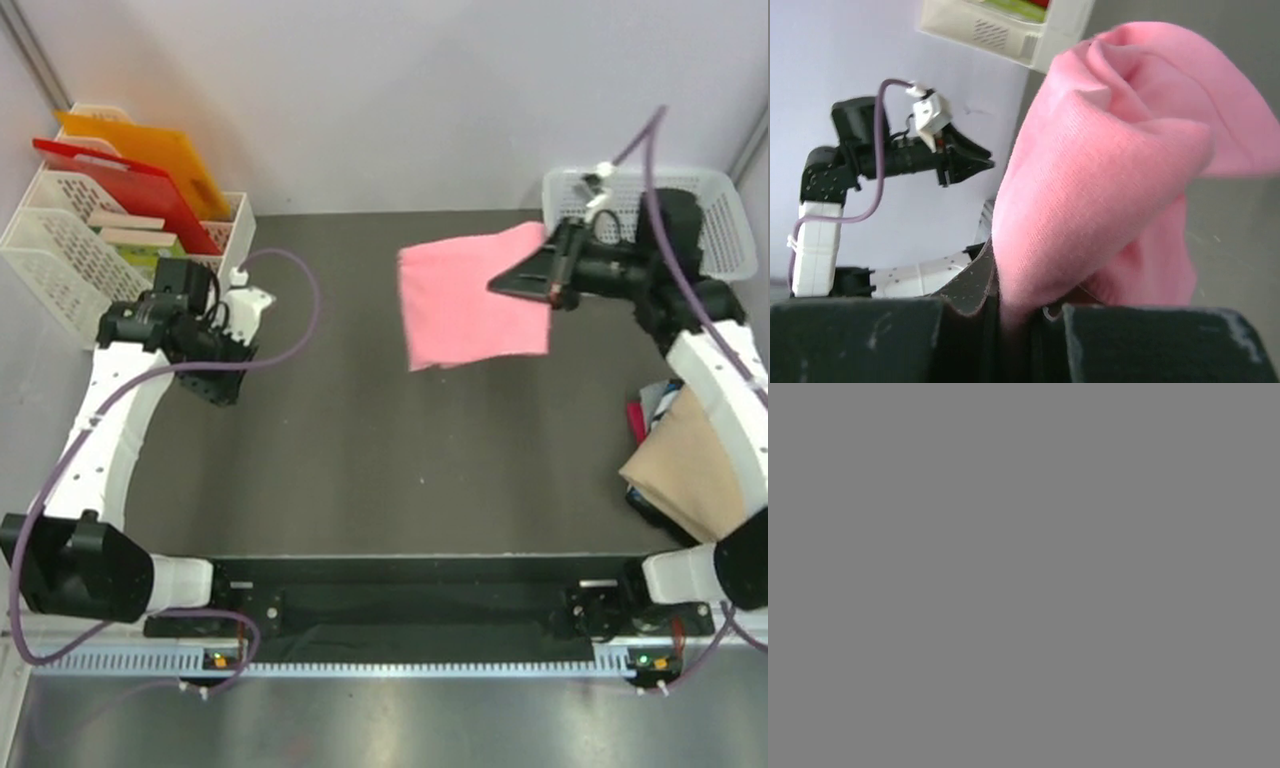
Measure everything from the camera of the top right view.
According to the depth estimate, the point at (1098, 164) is 2.8 inches from the camera.
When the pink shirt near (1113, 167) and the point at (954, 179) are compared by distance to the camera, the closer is the pink shirt near (1113, 167).
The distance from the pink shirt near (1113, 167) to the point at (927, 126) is 15.7 inches.
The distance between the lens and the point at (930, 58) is 30.7 inches.
